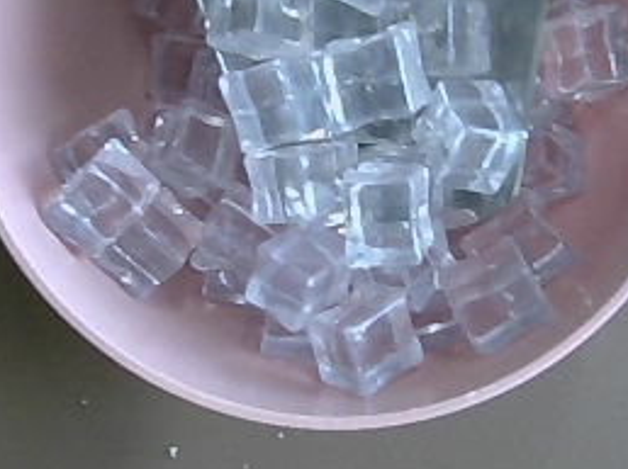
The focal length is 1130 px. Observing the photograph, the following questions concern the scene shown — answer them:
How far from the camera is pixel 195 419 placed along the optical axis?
381 mm

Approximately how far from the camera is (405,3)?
11.63 inches

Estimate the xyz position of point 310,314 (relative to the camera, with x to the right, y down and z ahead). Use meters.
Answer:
(-0.001, 0.022, 0.309)

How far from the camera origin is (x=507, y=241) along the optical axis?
312 mm

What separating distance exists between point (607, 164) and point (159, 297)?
13.8 cm

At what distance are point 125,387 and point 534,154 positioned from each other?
0.514 ft

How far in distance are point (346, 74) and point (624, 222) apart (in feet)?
0.287

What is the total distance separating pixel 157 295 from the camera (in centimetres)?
33.1

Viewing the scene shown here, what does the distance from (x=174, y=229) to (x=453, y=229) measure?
0.263 feet

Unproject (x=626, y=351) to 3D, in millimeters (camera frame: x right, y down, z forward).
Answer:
(107, 40, 383)

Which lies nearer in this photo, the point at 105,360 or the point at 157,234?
the point at 157,234

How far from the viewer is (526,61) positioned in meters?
0.298

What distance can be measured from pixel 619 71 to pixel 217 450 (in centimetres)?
17.9

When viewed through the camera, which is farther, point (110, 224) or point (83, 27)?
point (83, 27)

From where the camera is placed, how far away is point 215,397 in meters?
0.287

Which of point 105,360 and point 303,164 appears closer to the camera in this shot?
point 303,164

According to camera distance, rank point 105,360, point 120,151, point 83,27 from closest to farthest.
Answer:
point 120,151 < point 83,27 < point 105,360

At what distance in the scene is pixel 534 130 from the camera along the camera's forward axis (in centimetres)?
33.6

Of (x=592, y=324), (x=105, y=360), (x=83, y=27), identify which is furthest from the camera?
(x=105, y=360)

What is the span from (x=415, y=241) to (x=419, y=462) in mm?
114

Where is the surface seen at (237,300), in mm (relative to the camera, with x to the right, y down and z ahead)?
(-24, 20, 348)

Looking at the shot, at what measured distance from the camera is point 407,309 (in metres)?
0.311

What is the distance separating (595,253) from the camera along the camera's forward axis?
0.313m
